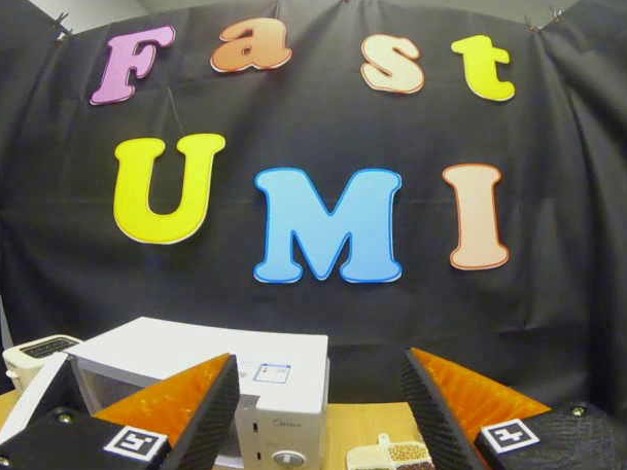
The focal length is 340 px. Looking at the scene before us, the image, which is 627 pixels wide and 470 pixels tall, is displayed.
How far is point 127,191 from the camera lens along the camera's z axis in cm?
75.4

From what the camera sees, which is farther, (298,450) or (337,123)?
(337,123)

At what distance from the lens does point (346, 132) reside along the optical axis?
76.8 cm

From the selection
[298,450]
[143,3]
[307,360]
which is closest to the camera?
[298,450]

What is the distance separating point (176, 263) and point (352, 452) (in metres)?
0.617

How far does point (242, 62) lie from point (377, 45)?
38.9 centimetres

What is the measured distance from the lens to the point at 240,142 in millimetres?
772

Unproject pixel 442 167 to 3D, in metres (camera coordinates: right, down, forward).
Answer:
(0.319, -0.187, 0.753)

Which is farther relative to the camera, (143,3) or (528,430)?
(143,3)

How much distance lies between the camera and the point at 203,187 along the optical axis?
756 mm

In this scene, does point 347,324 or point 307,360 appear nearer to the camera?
point 307,360

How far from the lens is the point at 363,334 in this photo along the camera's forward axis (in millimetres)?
734

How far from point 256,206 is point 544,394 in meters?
0.985

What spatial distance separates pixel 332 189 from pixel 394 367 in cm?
51.1

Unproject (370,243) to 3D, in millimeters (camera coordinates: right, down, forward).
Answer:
(130, 22, 750)

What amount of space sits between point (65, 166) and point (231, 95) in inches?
22.01

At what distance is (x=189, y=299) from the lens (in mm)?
748

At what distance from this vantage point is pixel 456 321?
0.721 meters

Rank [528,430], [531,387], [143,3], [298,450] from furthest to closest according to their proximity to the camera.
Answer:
[143,3]
[531,387]
[298,450]
[528,430]

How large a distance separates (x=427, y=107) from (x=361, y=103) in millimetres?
178

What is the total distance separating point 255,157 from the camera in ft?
2.527

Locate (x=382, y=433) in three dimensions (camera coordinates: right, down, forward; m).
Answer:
(0.137, 0.452, 0.533)

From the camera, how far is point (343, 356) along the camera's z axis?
0.731 meters
